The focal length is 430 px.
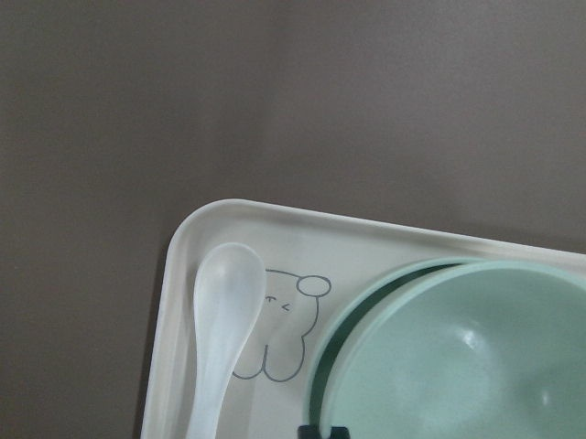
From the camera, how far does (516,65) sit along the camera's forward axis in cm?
24.2

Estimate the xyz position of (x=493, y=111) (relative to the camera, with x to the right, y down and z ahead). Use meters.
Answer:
(0.114, -0.063, 0.243)

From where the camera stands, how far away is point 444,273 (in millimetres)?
192

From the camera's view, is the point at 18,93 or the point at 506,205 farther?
the point at 506,205

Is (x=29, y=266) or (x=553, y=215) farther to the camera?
(x=553, y=215)

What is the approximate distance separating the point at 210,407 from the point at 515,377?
0.15 m

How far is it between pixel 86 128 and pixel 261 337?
0.14 metres

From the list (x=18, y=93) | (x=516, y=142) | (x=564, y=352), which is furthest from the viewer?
(x=516, y=142)

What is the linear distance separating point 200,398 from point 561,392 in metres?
0.17

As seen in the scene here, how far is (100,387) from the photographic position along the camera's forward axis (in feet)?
0.76

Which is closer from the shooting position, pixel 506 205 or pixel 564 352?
pixel 564 352

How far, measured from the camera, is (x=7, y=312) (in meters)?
0.22

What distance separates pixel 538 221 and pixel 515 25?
114mm

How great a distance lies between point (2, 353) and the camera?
22.5 centimetres

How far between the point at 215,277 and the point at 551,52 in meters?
0.23

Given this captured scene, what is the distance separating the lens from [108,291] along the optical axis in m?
0.23

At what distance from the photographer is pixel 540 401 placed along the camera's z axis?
0.20m

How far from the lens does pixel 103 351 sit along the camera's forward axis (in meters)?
0.23

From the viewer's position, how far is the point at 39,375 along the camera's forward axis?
0.746ft

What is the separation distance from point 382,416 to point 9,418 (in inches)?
7.75

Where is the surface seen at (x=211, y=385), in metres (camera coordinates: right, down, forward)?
(-0.042, 0.085, 0.220)

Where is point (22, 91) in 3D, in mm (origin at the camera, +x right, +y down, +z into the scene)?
(-138, -67, 216)

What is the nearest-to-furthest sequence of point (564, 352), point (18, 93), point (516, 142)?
point (564, 352), point (18, 93), point (516, 142)
